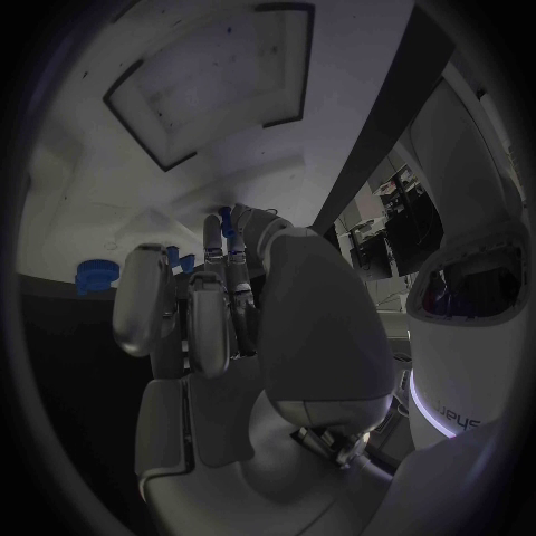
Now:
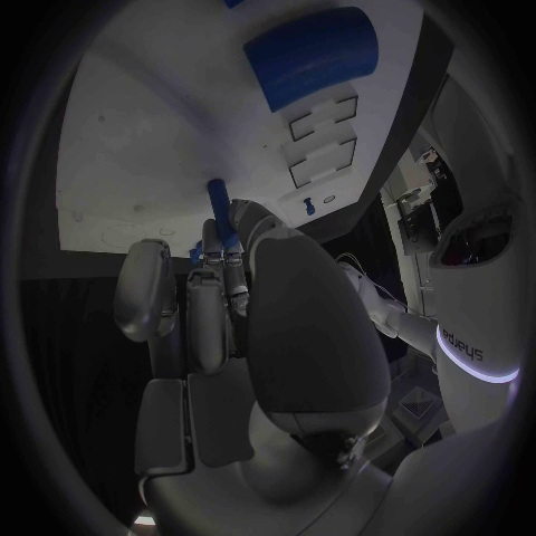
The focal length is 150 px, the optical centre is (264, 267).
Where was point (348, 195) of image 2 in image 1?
[300, 214]
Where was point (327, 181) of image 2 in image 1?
[258, 175]
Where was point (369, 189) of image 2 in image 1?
[328, 208]
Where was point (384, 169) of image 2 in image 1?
[355, 178]
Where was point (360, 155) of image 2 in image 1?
[323, 133]
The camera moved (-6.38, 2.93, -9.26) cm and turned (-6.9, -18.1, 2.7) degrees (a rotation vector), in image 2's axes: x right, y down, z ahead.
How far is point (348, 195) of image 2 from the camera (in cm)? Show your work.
In image 1: (300, 214)
Lens distortion: too large to triangulate
Depth by eye: about 26.4 cm
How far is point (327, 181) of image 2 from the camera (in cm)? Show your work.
In image 1: (258, 175)
Lens distortion: too large to triangulate
Depth by eye: about 18.5 cm
